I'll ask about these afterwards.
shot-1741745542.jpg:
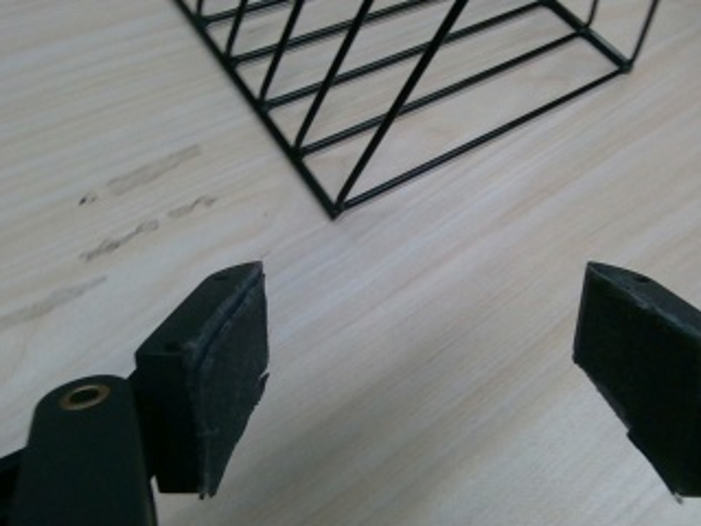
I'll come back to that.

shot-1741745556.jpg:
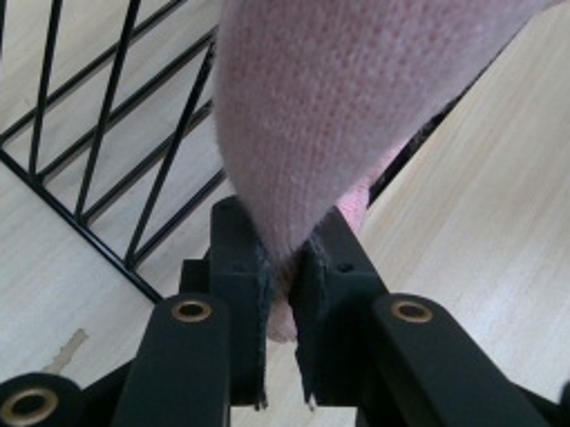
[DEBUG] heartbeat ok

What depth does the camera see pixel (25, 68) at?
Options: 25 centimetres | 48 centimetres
25 centimetres
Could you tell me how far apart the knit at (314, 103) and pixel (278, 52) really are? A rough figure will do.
1 centimetre
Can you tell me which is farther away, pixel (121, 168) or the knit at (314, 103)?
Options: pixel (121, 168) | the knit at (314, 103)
pixel (121, 168)
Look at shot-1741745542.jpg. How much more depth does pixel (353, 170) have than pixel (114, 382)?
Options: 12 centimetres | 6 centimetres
12 centimetres
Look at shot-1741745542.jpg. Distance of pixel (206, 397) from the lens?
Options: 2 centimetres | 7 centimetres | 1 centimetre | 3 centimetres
7 centimetres
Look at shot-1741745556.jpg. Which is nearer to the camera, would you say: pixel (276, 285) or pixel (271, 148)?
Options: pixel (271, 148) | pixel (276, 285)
pixel (271, 148)
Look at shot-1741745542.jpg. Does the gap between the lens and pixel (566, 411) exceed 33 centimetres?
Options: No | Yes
No
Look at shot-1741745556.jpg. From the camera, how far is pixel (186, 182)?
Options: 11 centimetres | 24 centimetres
24 centimetres
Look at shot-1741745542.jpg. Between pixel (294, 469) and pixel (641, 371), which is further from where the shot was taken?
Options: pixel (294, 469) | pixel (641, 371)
pixel (294, 469)
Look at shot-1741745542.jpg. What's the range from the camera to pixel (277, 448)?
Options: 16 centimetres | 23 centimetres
16 centimetres
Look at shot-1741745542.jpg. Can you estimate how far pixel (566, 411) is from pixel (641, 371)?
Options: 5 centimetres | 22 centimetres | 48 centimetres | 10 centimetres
10 centimetres
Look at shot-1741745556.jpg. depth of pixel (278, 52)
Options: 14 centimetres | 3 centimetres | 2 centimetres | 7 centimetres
7 centimetres
